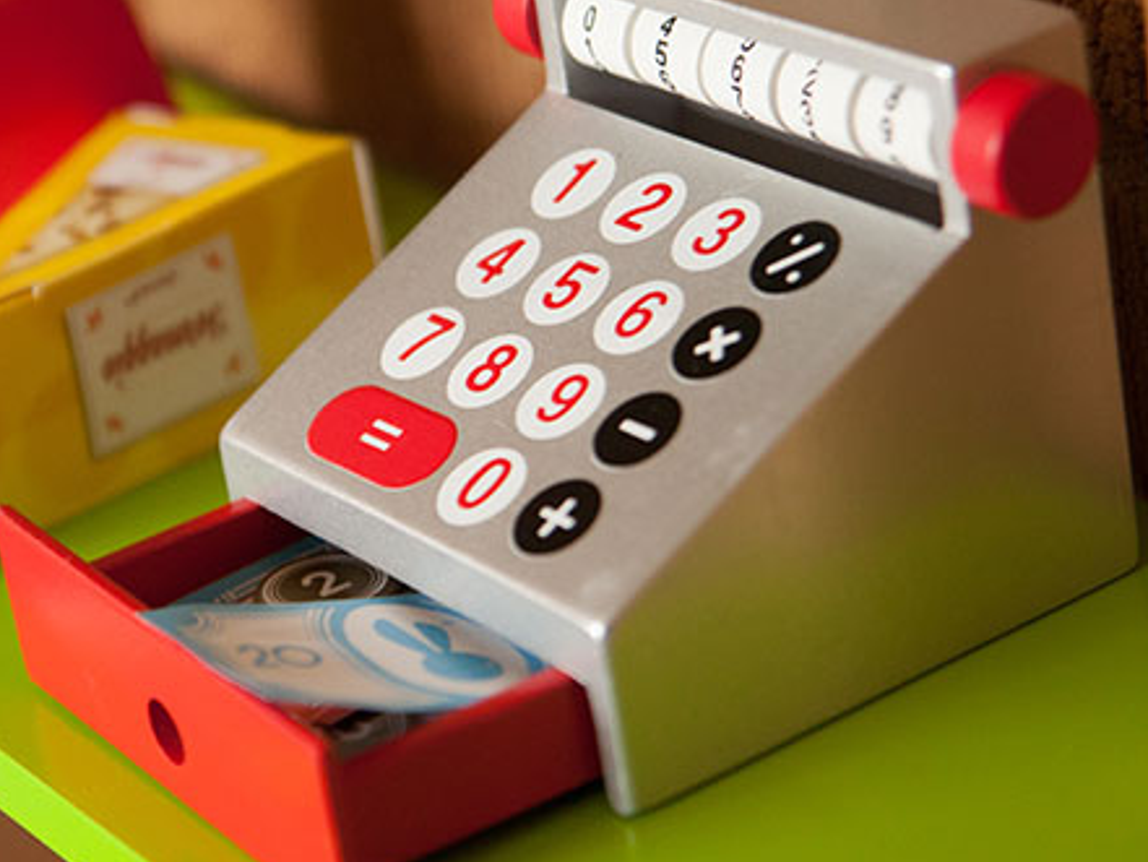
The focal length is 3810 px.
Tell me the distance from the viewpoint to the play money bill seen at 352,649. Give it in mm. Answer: 607 mm
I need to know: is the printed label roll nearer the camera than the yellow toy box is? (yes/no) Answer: yes
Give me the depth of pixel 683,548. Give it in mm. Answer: 582 mm
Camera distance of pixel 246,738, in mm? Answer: 585 mm
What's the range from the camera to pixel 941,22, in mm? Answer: 597 mm
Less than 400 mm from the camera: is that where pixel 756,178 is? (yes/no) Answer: no
